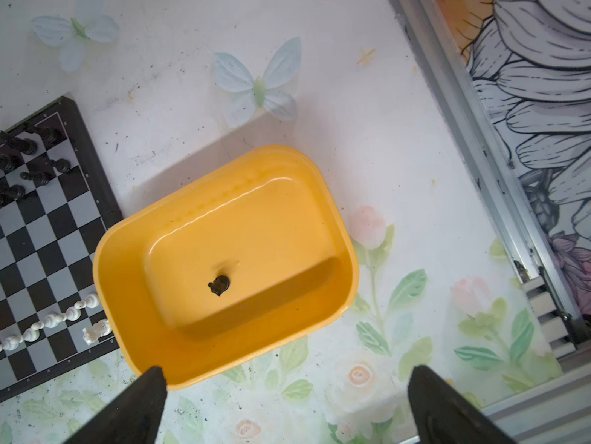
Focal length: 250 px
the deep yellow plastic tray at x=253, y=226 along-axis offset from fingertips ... 208 mm
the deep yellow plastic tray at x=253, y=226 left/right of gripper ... left
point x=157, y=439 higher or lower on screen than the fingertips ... lower
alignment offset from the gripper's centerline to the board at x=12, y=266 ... left by 342 mm / down by 88 mm
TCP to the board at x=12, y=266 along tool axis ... 209 mm
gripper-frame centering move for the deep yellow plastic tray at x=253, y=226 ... left by 37 mm / down by 38 mm
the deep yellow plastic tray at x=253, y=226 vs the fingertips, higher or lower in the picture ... higher
